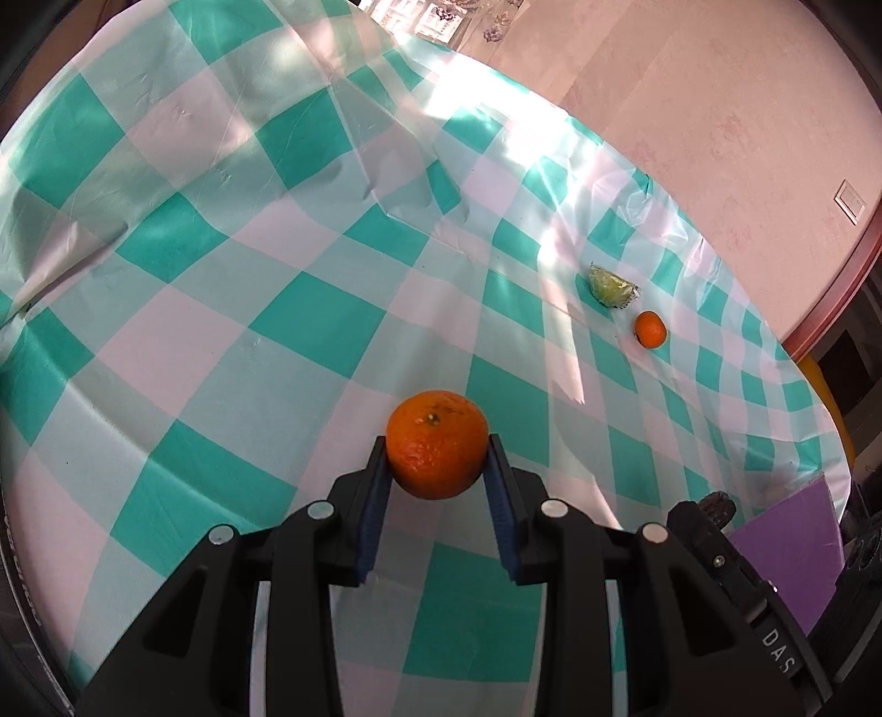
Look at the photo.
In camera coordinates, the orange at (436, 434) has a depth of 10 centimeters.
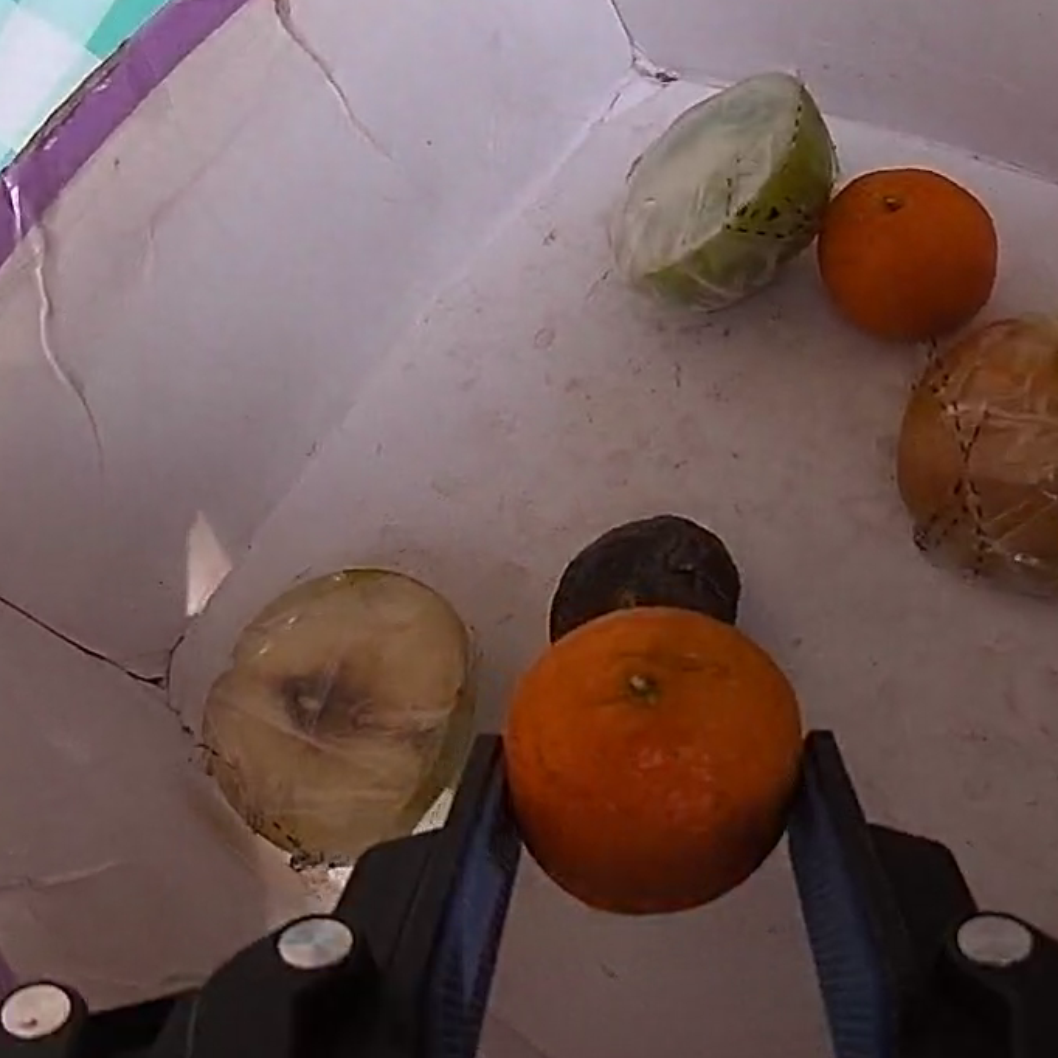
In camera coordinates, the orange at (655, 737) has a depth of 10 centimeters.
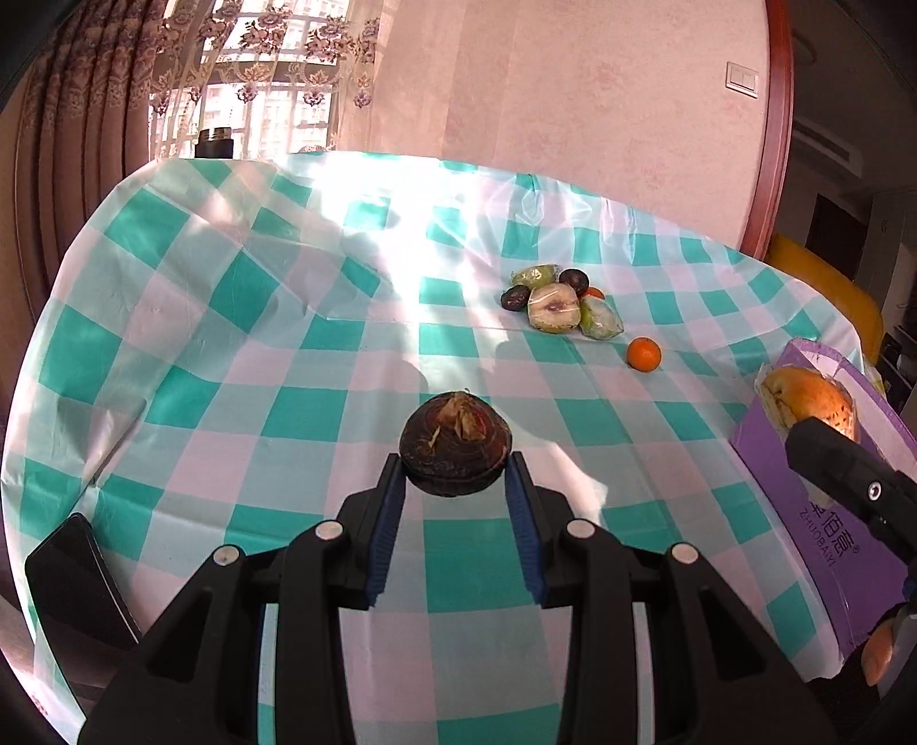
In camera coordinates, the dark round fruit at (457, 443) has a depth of 11 centimeters.
